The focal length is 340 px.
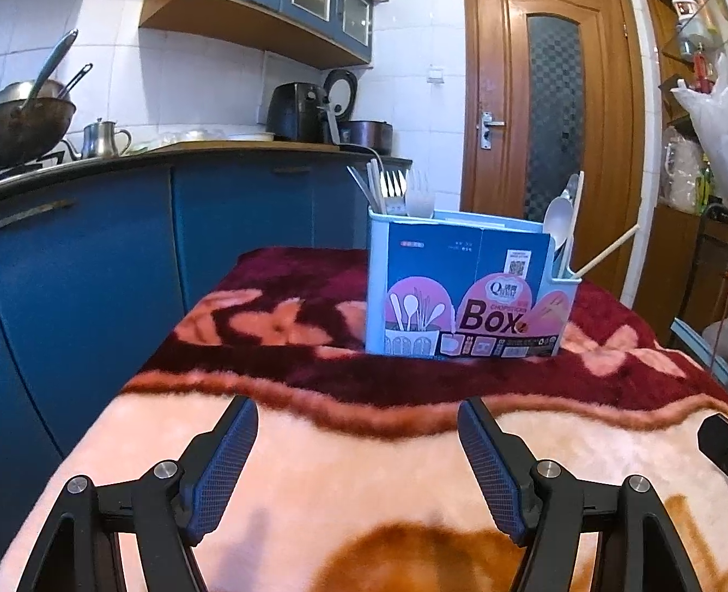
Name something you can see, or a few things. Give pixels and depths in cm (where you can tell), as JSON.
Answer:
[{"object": "blanket-covered counter", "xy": [369, 484], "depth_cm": 15.1}, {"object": "light-blue utensil box", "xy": [467, 288], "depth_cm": 23.8}, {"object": "wooden chopstick", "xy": [623, 239]}]

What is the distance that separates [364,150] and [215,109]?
2.038ft

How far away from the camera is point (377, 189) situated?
27.3 centimetres

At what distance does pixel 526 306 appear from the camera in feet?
0.805

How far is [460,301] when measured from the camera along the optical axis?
0.243m

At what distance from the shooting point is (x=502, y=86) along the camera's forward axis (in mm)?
1209

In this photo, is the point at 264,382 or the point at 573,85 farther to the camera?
the point at 573,85

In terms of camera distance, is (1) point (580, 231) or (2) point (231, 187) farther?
(1) point (580, 231)

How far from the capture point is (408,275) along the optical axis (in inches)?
9.43

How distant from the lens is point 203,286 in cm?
66.8

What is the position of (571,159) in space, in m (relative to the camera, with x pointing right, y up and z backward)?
(0.917, 0.614, -1.200)

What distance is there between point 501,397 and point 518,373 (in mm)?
41

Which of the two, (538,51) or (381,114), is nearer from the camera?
(538,51)

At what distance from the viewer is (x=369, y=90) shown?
4.934 feet

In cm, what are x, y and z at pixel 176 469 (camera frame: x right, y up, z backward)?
(-4.8, -4.3, -6.7)

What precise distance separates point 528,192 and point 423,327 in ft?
4.526

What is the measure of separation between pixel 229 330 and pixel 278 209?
0.589 m

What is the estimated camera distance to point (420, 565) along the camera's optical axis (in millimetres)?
108
